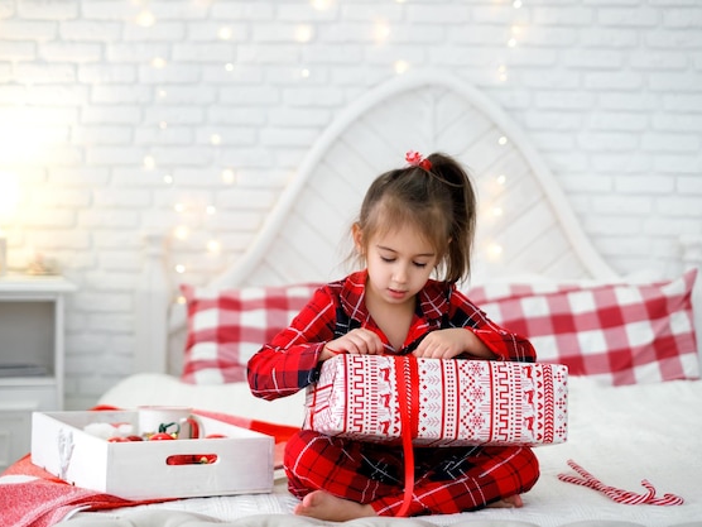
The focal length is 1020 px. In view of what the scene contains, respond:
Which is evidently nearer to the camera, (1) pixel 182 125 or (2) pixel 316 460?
(2) pixel 316 460

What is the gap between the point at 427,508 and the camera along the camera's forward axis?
1573mm

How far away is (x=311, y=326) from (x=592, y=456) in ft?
2.30

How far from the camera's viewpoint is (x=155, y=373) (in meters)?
3.09

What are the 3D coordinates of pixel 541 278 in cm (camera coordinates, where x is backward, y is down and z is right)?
(-322, 5, 60)

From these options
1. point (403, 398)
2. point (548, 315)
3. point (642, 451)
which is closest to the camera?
point (403, 398)

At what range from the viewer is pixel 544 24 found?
10.9 feet

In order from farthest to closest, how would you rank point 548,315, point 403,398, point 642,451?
point 548,315, point 642,451, point 403,398

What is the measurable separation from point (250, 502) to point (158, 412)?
1.47 feet

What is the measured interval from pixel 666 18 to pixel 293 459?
2319mm

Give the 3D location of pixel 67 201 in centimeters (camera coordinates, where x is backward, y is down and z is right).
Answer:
(-317, -19, -88)

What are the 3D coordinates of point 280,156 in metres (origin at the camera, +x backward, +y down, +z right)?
(-3.25, -0.34, -0.22)

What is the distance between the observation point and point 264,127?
324cm

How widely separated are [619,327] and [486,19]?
3.58ft

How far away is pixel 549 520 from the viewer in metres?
1.52

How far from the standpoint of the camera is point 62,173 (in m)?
3.17

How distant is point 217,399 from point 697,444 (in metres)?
1.16

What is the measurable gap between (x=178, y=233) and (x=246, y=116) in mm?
427

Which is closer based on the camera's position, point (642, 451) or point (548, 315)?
point (642, 451)

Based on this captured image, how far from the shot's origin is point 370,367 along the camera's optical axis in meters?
1.54

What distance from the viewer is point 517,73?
3.32 meters

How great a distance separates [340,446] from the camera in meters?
1.66
